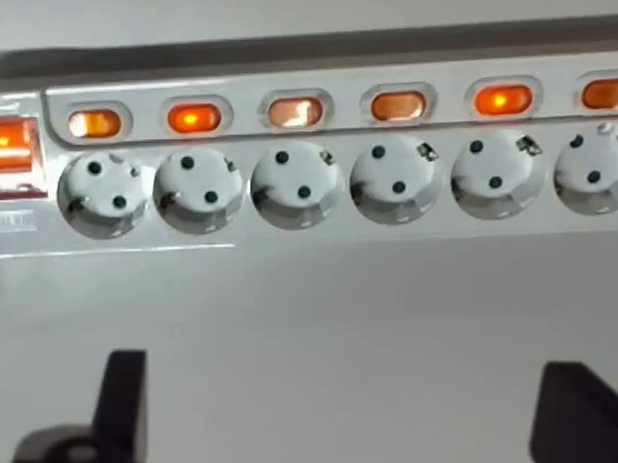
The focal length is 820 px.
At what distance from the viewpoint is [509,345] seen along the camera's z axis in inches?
17.13

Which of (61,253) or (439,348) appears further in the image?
(439,348)

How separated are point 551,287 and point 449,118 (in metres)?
0.12

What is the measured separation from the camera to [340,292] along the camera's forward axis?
0.42m

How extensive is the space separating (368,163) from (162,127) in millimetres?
89

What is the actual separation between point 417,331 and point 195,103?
17.0cm

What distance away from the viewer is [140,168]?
35.1 cm

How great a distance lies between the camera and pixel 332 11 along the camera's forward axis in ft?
1.21

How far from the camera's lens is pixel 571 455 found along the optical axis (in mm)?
154

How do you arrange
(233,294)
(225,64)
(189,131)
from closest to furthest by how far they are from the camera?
(189,131) < (225,64) < (233,294)

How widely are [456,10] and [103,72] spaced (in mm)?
156

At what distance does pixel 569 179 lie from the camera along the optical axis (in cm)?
37.6

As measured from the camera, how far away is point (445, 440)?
1.487 ft

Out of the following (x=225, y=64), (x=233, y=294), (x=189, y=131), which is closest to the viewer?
(x=189, y=131)

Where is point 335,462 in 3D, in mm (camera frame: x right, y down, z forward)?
(14, 129, 452)

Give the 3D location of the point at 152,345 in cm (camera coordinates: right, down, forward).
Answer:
(-8.2, 6.0, 41.8)

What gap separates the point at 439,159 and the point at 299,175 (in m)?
0.06

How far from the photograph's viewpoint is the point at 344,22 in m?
0.37

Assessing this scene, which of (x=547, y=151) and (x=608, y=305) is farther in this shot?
(x=608, y=305)

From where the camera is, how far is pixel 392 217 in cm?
36.6

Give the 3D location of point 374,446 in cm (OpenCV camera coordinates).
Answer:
(3.5, 11.9, 45.1)

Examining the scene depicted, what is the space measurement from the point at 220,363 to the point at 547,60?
210 millimetres
